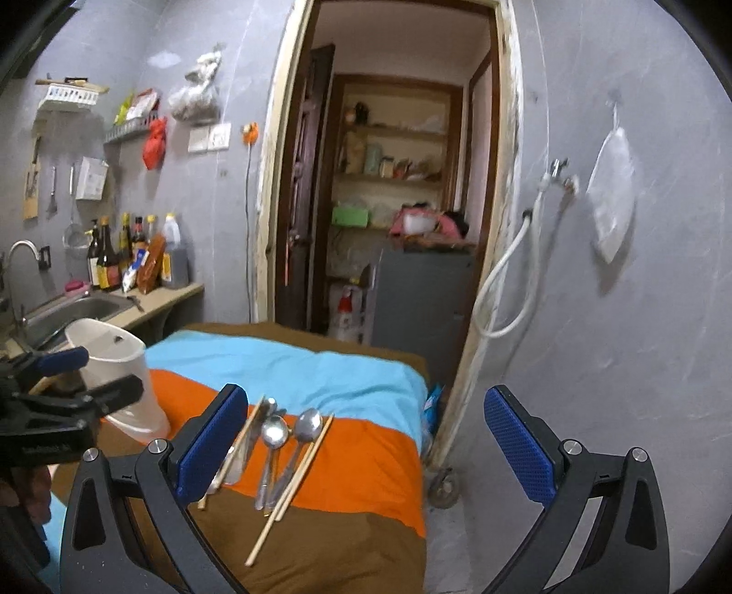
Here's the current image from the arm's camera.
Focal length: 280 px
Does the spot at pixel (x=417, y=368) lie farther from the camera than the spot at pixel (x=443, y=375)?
No
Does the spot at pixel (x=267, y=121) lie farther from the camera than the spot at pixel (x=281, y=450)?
Yes
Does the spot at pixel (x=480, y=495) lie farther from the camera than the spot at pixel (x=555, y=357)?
Yes
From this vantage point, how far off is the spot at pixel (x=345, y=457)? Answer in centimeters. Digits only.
31.4
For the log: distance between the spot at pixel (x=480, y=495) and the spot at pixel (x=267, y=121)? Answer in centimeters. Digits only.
143.2
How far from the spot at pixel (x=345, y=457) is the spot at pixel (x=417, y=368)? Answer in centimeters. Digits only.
24.4
